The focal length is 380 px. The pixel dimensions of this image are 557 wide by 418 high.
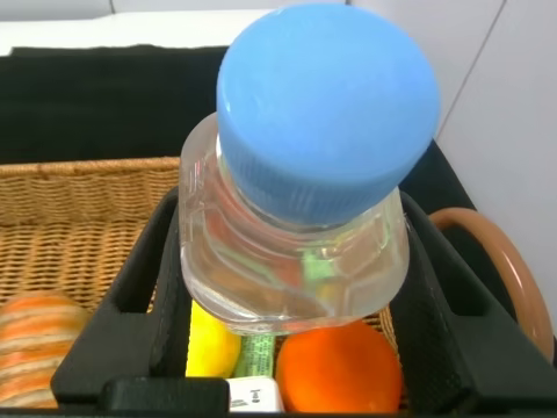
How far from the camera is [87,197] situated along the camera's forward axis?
1.061 ft

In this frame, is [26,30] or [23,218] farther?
[26,30]

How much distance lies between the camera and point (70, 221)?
33.8 centimetres

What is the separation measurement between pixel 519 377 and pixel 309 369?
0.500 feet

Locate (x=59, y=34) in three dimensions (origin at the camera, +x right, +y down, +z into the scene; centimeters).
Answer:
(-34.7, -27.7, 57.7)

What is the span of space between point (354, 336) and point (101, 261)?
218mm

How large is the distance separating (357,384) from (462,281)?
13.7 centimetres

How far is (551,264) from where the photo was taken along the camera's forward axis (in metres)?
0.311

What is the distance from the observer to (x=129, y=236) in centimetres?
33.6

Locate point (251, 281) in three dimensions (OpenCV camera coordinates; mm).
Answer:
(-7, 19, 97)

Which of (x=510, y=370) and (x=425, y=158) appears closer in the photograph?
(x=510, y=370)

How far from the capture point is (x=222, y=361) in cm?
21.9

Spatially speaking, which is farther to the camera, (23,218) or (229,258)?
(23,218)

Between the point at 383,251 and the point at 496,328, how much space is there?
3.0cm

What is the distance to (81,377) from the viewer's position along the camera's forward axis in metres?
0.073

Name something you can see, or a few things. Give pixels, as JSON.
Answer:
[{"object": "bottle", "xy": [294, 251]}]

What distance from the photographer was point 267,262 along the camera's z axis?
95 mm

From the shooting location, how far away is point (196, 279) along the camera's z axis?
9.9 centimetres
